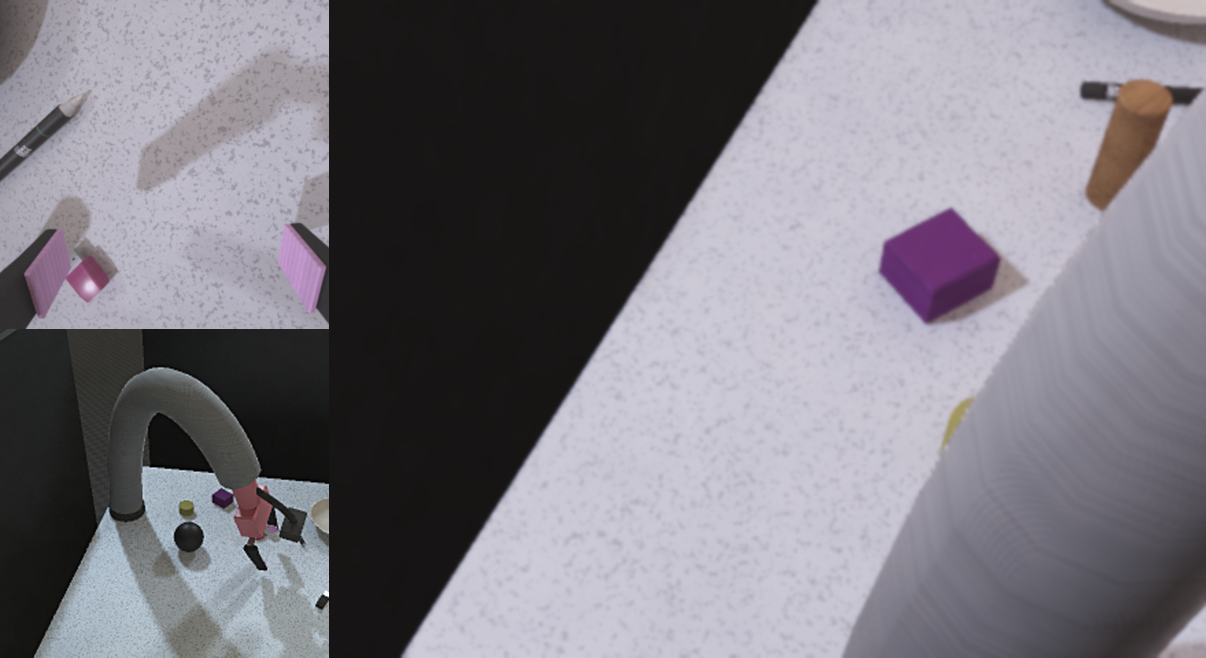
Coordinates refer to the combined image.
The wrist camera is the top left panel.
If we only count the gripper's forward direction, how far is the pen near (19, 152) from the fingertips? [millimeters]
54 mm
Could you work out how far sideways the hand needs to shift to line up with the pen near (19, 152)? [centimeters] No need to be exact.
9 cm left
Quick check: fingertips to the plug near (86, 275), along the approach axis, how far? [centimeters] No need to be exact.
2 cm
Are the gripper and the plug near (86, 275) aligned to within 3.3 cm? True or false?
false
